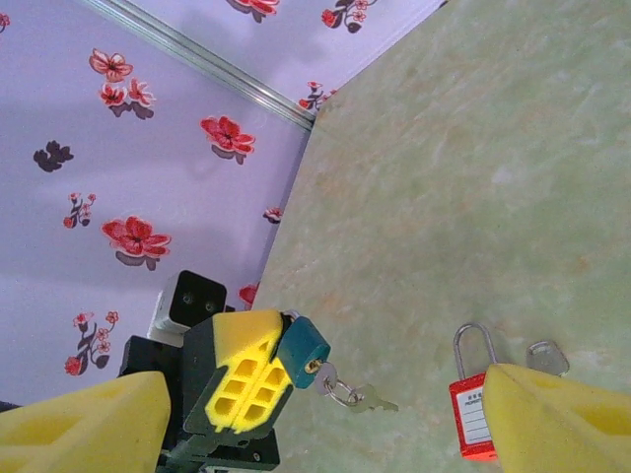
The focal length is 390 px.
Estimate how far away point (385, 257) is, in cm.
41.3
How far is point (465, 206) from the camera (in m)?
0.342
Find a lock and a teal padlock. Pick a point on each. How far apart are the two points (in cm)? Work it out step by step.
Lock: pixel (476, 447), depth: about 22.7 cm
Teal padlock: pixel (303, 350), depth: about 17.8 cm
Difference in the image plane: about 12.6 cm
Depth difference = 22.7 - 17.8 = 4.9 cm
Total distance = sqrt(difference in the image plane^2 + depth difference^2) = sqrt(12.6^2 + 4.9^2) = 13.5 cm
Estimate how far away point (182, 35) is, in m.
0.746
